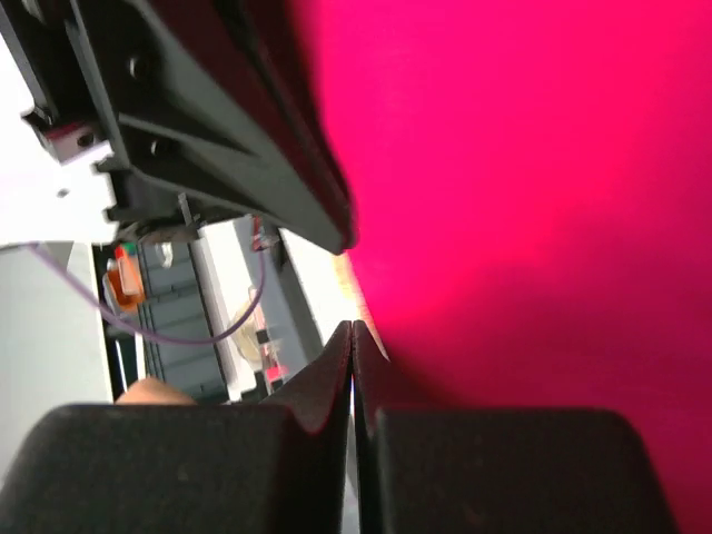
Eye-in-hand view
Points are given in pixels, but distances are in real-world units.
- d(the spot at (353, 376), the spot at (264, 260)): 487 millimeters
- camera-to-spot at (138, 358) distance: 2325 millimeters
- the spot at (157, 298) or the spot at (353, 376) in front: the spot at (353, 376)
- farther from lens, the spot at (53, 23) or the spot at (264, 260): the spot at (264, 260)
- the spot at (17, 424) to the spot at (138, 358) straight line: 812 millimeters
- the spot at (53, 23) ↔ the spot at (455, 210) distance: 111 millimeters
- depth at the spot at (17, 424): 2396 millimeters
